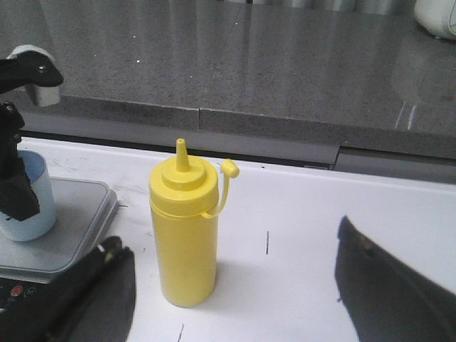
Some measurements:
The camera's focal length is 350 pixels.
1. What distance is the bottle from the robot's fingertips?
Around 0.205 m.
